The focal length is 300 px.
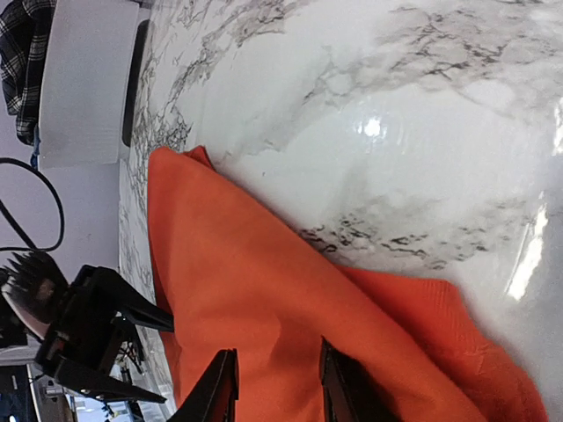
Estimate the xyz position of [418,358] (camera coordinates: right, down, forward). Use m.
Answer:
(0.040, 0.041, 0.070)

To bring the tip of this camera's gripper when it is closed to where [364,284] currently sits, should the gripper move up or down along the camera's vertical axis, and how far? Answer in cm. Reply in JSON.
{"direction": "up", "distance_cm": 2.8}

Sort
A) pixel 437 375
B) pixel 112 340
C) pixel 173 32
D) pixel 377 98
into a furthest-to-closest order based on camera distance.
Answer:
pixel 173 32
pixel 112 340
pixel 377 98
pixel 437 375

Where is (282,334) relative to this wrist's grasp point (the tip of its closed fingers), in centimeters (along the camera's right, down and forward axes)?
(0.2, -0.2, 1.9)

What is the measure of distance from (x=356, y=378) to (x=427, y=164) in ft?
0.20

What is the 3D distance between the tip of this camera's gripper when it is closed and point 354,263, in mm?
43

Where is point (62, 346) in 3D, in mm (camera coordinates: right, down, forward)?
(-166, 108, 180)

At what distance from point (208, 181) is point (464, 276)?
13.3 centimetres

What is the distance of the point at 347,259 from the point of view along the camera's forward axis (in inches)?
3.97

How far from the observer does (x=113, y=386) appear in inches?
6.73

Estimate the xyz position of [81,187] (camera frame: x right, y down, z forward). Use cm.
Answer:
(-48.4, -5.3, 65.5)

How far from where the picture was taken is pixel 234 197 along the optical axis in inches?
5.82

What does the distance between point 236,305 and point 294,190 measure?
0.193 feet

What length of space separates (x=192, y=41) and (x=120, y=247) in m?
0.58

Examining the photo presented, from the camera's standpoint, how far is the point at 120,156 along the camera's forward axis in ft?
1.65

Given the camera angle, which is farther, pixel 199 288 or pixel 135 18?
pixel 135 18

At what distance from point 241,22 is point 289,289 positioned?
154 mm

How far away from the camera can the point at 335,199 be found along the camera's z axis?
10.5cm

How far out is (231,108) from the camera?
0.17 meters

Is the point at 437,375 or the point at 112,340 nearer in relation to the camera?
the point at 437,375

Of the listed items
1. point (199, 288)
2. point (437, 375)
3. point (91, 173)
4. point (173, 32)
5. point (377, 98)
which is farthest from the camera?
point (91, 173)

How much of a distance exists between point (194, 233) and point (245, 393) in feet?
0.29

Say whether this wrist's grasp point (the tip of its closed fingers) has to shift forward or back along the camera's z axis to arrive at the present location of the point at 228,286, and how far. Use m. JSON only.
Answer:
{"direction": "forward", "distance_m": 0.044}

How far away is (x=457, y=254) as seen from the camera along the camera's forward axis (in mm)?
68

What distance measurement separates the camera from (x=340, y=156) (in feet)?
0.33

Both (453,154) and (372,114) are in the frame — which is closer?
(453,154)

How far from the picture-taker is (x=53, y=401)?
0.75 meters
